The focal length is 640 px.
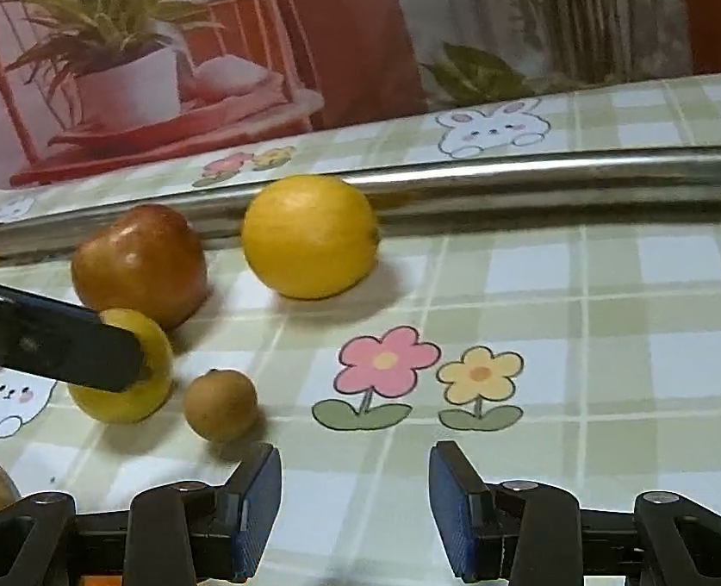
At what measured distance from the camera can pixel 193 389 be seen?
23.1 centimetres

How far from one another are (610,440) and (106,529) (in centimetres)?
15.4

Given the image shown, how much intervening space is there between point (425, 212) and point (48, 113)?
0.638m

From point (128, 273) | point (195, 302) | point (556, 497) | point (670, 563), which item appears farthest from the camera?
point (195, 302)

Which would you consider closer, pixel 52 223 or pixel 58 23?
pixel 52 223

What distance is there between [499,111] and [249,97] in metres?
0.358

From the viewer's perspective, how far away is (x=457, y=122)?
0.423 meters

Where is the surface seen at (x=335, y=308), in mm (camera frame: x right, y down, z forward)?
(-11, 7, 287)

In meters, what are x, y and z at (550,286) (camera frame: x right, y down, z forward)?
(0.077, -0.003, 0.255)

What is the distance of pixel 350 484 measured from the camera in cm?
20.6

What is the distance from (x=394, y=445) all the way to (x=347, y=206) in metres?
0.105

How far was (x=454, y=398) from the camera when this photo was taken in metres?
0.223

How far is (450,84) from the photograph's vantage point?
2.108 ft

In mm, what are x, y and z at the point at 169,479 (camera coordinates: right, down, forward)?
(-72, 70, 230)

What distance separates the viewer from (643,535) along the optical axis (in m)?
0.078

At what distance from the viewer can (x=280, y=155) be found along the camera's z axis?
0.464 metres

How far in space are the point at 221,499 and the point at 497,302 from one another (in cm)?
17.4

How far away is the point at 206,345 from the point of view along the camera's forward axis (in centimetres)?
29.3

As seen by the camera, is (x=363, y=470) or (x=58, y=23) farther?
(x=58, y=23)

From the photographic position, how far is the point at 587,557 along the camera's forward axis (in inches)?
3.27

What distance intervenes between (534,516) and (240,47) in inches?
26.00

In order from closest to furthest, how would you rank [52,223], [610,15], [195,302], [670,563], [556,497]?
[670,563]
[556,497]
[195,302]
[52,223]
[610,15]

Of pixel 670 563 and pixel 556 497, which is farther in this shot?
pixel 556 497
